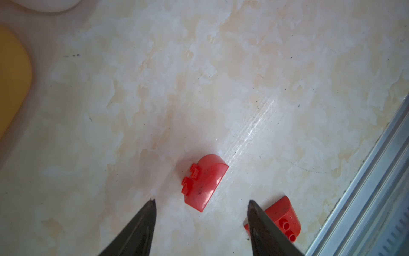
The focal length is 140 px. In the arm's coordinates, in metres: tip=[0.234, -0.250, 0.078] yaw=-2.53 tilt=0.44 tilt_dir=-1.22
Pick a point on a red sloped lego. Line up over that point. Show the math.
Red sloped lego: at (204, 183)
Where the gripper would land: (195, 183)
Gap right in the picture ≈ 0.009 m
Gap up in the picture ≈ 0.000 m
Picture right, in the arm's axes = (cos(yaw), sin(yaw)) = (cos(-2.53), sin(-2.53)) = (-0.819, -0.574)
Picture up, in the arm's axes = (-sin(yaw), cos(yaw)) = (0.574, -0.819)
Move = gap right · picture right + gap up · picture up = 0.009 · (-0.819, -0.574) + 0.000 · (0.574, -0.819) = (-0.007, -0.005) m
New position = tip + move = (0.234, -0.250) + (-0.007, -0.005) = (0.227, -0.255) m
Distance to move = √((-0.007)² + (-0.005)²) = 0.009 m
Lined up to begin with (within 0.02 m)? 0.009 < 0.02, so yes
